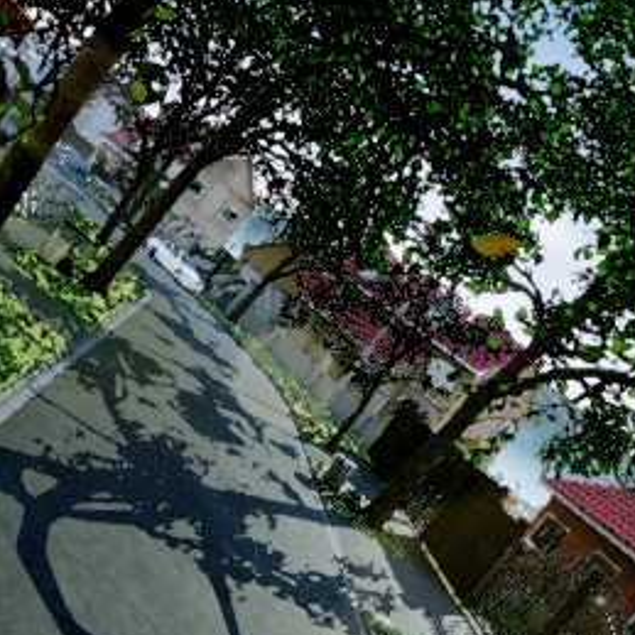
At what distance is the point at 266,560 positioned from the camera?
1305cm

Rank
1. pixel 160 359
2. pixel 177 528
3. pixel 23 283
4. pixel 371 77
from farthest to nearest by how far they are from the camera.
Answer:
1. pixel 160 359
2. pixel 23 283
3. pixel 177 528
4. pixel 371 77

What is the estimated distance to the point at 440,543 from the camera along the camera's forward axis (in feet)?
77.7

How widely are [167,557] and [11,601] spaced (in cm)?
349

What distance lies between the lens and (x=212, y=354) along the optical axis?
28.1 meters

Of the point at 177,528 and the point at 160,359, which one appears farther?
the point at 160,359

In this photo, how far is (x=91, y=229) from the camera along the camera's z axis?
32571mm

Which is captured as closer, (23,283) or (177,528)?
(177,528)

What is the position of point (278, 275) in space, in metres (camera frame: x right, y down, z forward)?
(-2.34, -2.30, 41.53)

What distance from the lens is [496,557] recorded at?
68.6 feet

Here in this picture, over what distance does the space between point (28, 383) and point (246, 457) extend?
24.2 ft

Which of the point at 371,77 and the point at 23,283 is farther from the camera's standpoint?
the point at 23,283

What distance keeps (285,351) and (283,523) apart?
27050 millimetres

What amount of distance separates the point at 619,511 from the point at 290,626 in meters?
20.8

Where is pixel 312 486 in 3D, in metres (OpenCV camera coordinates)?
(-0.31, 4.34, 21.07)

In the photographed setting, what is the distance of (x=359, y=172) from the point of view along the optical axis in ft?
30.3

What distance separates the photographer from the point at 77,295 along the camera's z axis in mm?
19592

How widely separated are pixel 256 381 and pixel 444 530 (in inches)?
375

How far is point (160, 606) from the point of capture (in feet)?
29.2

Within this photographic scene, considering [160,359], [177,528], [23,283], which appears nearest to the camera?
[177,528]

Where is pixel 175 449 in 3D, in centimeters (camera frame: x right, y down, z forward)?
(-273, 242, 1453)

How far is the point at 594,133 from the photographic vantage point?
22.1 meters

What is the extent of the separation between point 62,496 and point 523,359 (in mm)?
14750
